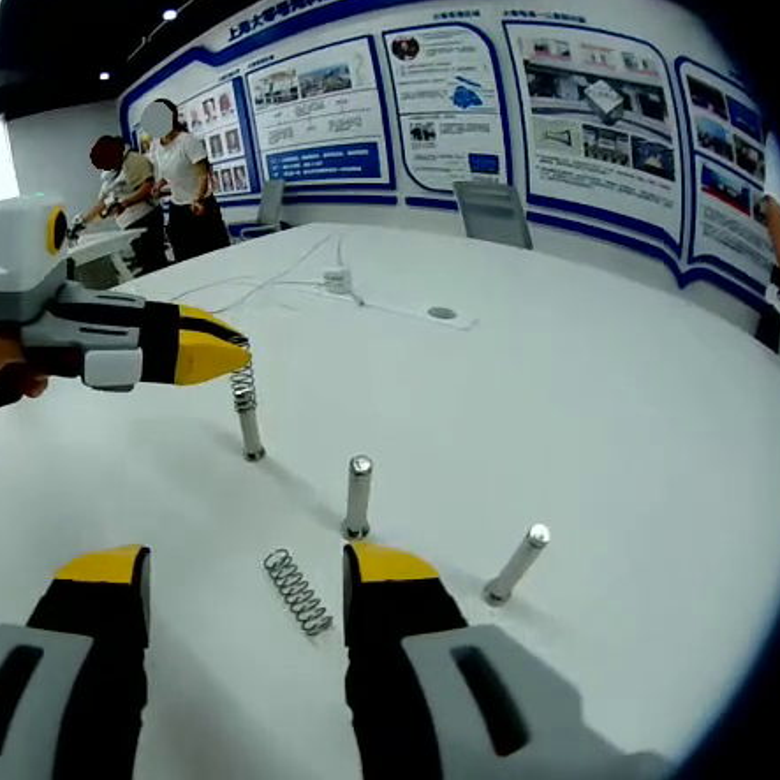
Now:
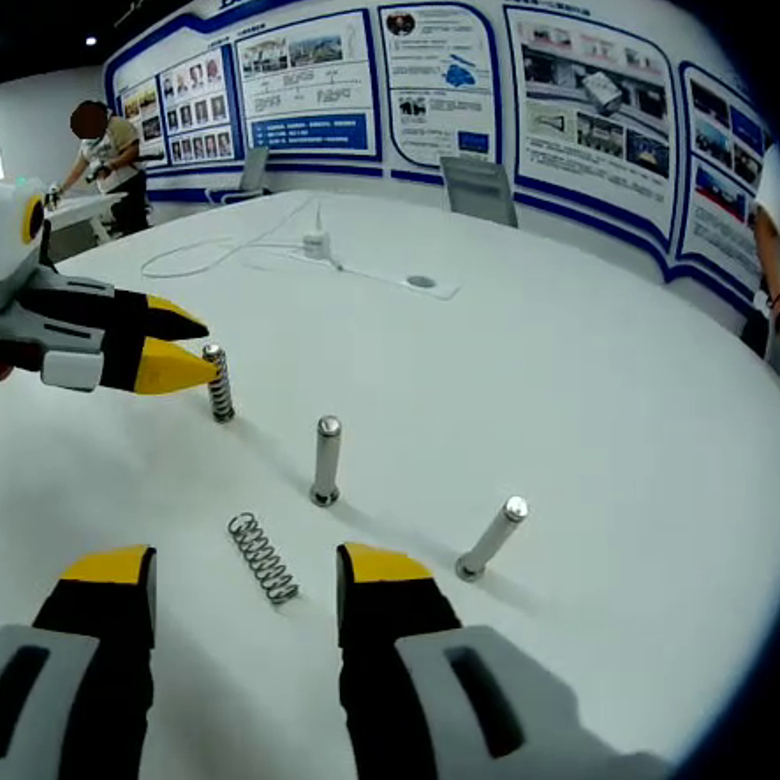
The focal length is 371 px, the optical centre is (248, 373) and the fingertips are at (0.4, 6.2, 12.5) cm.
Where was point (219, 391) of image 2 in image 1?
[251, 432]
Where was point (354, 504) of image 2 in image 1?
[384, 537]
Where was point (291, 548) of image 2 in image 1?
[324, 581]
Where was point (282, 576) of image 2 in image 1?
[316, 608]
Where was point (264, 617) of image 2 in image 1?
[299, 648]
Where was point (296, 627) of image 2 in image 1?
[328, 657]
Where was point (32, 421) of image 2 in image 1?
[60, 454]
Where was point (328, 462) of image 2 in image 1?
[359, 499]
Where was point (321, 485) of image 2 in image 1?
[352, 520]
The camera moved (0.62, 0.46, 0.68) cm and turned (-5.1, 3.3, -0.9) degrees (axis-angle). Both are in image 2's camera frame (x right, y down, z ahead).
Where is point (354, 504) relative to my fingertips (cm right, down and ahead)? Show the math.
Same point in image 1: (384, 537)
Lens distortion: too large to triangulate
Depth by eye ≈ 19.7 cm
Right of the camera ≈ 6.1 cm
Down from the camera ≈ 7.5 cm
Offset = (right, down, depth) − fingertips = (6.1, 7.5, 19.7) − (0.4, 6.2, 12.5) = (5.7, 1.3, 7.2) cm
Between the fingers? no
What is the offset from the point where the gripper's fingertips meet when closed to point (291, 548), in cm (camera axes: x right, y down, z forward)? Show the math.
Same point in image 1: (324, 581)
Lens distortion: too large to triangulate
Depth by eye ≈ 18.0 cm
Right of the camera ≈ 2.3 cm
Down from the camera ≈ 9.3 cm
Offset = (right, down, depth) − fingertips = (2.3, 9.3, 18.0) − (0.4, 6.2, 12.5) = (1.9, 3.1, 5.5) cm
Between the fingers? no
